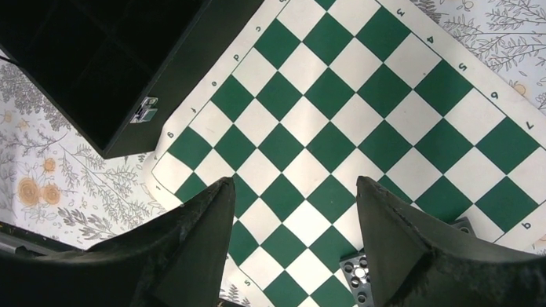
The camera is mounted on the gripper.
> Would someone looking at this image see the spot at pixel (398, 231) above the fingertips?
no
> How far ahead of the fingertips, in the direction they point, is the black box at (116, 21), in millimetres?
222mm
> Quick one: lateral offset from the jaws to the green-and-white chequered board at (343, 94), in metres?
right by 0.046m
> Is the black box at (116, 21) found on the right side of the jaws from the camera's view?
no
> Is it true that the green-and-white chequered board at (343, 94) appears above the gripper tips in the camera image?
yes
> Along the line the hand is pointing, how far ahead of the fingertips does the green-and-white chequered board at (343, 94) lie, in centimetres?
16.5cm
